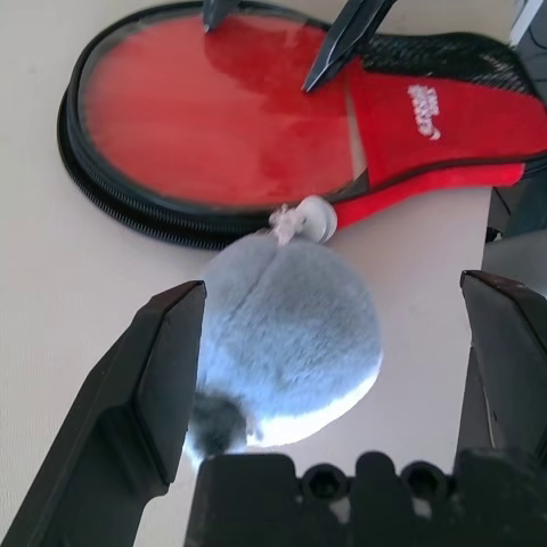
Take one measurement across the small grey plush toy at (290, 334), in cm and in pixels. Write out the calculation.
Real size: about 7.7 cm
Edge pixels: (278, 444), (301, 238)
Apparent size = sqrt((301 - 278)^2 + (444 - 238)^2) = 207 px
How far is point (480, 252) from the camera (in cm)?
25.0
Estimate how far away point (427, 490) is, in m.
0.06
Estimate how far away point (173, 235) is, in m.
0.22
